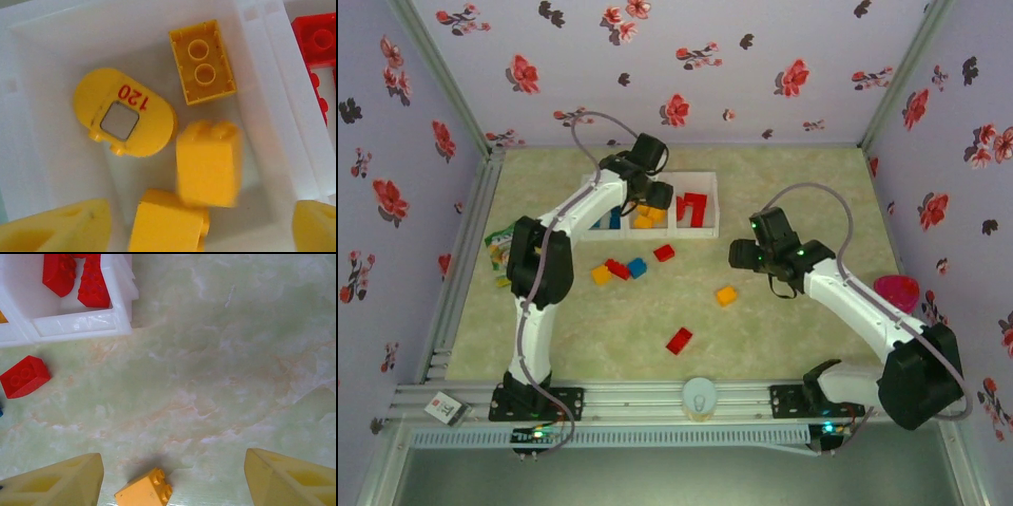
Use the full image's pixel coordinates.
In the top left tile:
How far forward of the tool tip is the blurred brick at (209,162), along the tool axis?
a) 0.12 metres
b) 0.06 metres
b) 0.06 metres

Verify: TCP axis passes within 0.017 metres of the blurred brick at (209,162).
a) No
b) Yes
a) No

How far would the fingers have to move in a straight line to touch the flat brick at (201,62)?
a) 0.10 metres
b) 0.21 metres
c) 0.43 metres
a) 0.10 metres

